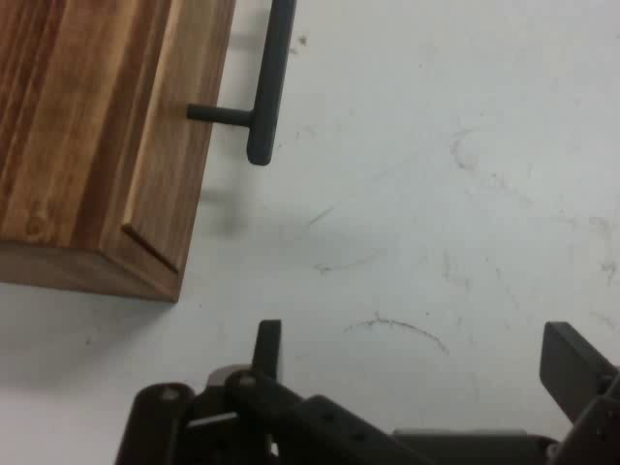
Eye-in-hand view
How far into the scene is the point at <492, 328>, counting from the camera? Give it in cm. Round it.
40 centimeters
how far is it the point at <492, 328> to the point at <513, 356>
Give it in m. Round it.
0.02 meters
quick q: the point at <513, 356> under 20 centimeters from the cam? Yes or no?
no
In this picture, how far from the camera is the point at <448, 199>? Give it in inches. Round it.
17 inches
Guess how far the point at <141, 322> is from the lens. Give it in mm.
408 millimeters
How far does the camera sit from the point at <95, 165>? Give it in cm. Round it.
29 centimeters
